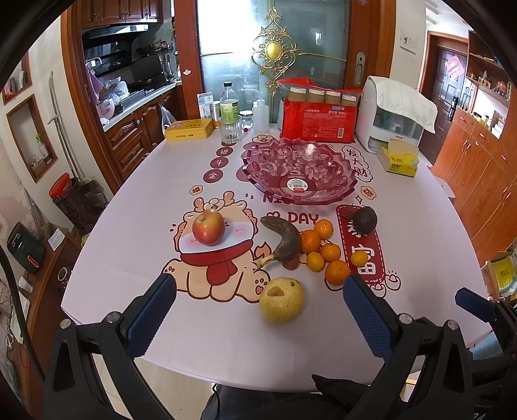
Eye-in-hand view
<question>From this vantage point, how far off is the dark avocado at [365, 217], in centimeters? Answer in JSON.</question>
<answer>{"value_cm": 37.1}</answer>
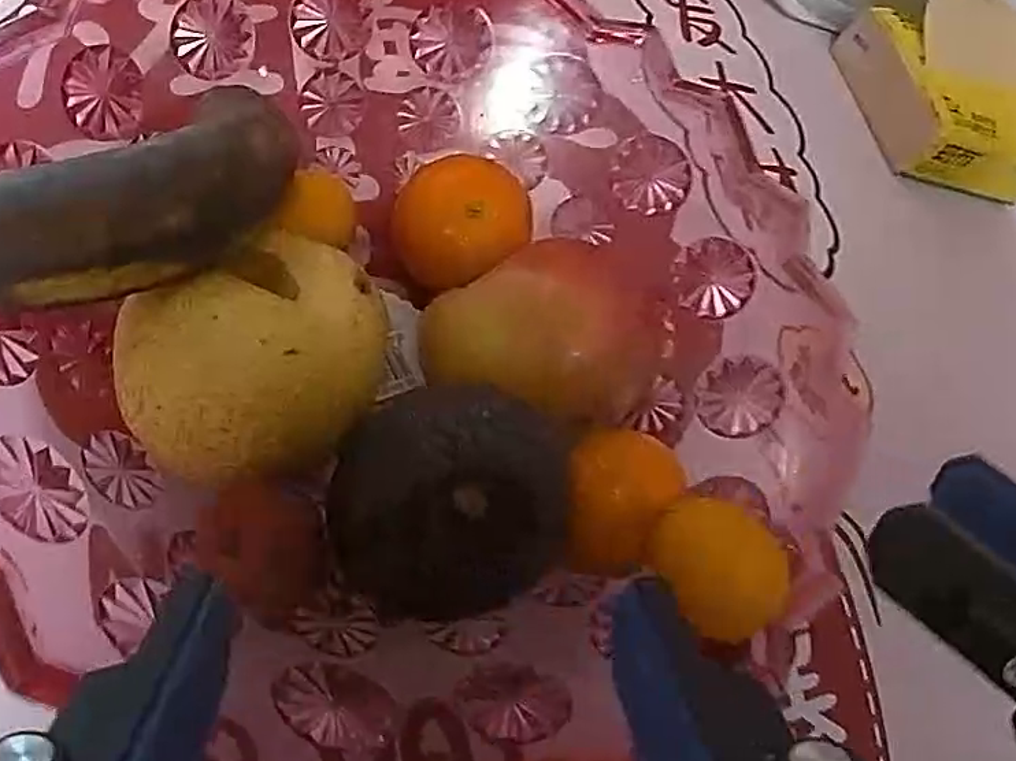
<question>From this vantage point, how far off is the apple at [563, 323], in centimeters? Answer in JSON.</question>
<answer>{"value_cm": 21.6}</answer>
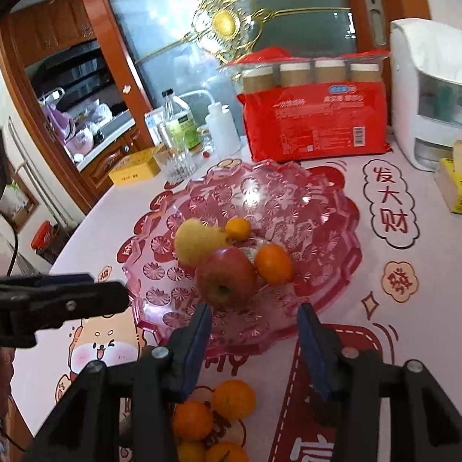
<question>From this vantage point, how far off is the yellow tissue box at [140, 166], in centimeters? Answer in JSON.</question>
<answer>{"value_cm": 53.5}</answer>
